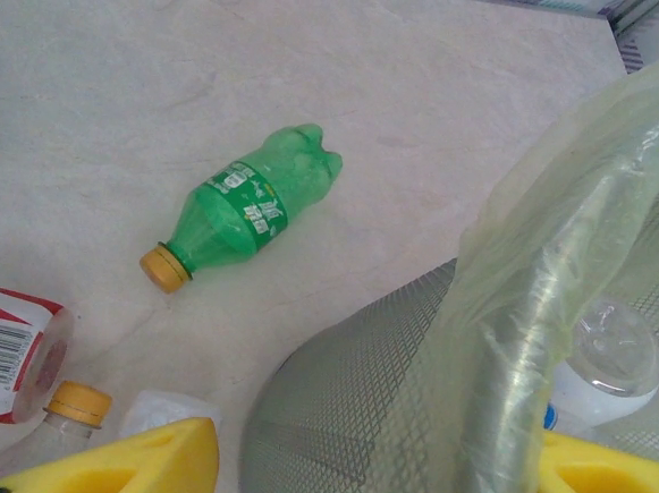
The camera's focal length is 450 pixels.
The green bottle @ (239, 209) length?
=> 15.4cm
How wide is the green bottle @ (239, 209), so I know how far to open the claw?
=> 5.7cm
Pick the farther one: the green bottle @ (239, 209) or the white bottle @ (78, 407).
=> The green bottle
